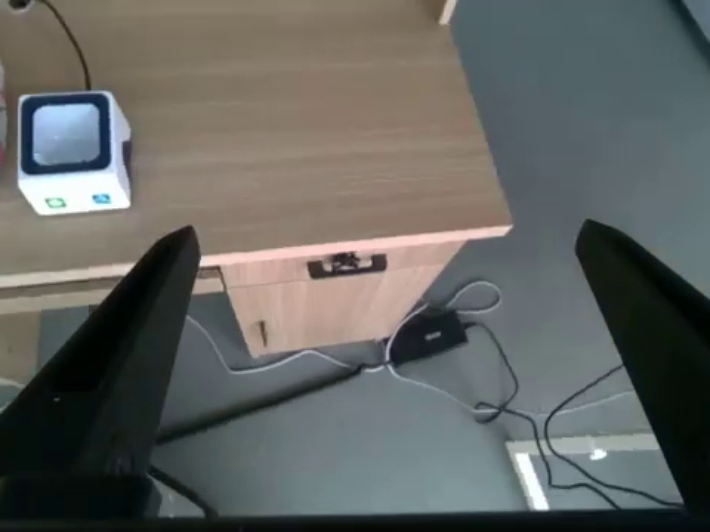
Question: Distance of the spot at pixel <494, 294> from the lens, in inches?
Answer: roughly 55.0 in

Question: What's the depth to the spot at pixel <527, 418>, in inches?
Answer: roughly 51.1 in

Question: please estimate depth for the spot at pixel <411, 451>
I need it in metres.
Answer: roughly 1.223 m

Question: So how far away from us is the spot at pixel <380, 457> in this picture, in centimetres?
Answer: roughly 120.5 cm

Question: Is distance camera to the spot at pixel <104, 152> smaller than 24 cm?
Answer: no

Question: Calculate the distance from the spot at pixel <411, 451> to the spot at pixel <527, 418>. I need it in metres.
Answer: roughly 0.332 m

